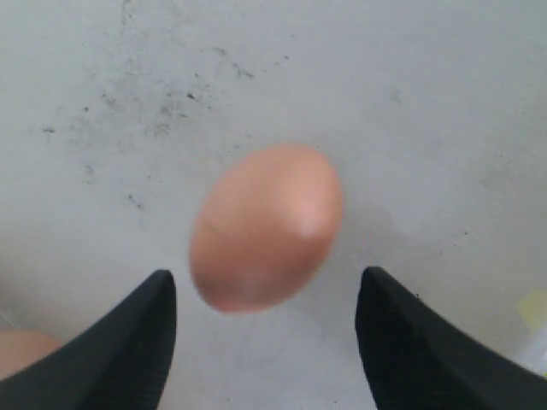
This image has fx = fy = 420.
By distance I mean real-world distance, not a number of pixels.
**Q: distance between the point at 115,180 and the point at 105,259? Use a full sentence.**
A straight line from the point at 115,180 to the point at 105,259 would be 3.1 cm long.

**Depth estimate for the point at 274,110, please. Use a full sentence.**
Looking through the camera, the point at 274,110 is about 15.6 cm away.

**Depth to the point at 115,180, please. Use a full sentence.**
Measured from the camera, the point at 115,180 is 16.5 cm away.

